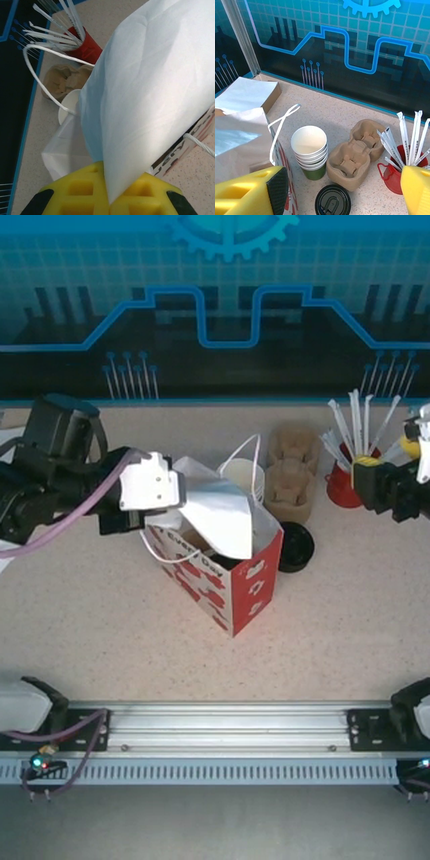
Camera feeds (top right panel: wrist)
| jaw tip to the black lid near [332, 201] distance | 40.7 centimeters |
